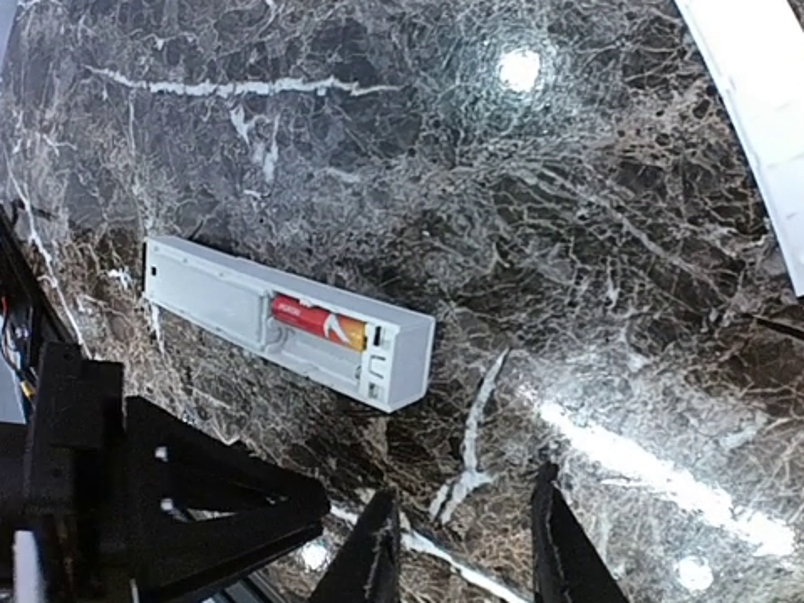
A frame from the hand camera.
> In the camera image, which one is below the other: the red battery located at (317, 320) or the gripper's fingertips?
the gripper's fingertips
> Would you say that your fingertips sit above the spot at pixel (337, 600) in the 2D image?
yes
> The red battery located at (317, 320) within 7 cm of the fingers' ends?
no
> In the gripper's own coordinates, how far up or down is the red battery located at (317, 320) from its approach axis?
2.3 cm down
